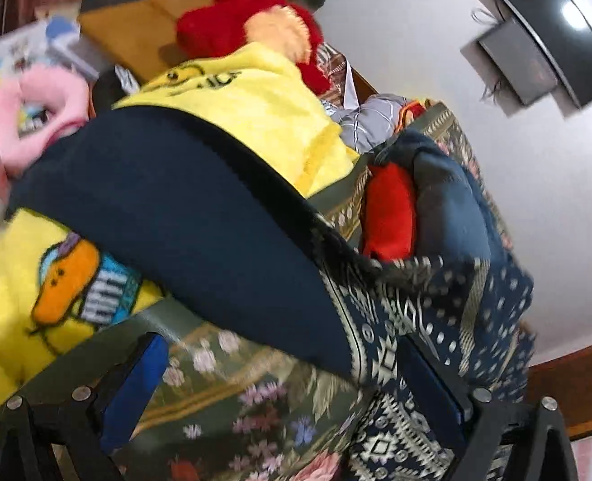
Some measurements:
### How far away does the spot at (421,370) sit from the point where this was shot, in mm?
83 mm

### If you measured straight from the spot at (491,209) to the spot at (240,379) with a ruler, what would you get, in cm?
89.0 cm

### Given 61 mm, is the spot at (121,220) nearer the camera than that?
no

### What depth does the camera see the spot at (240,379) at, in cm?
12.3 cm

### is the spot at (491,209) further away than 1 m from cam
no

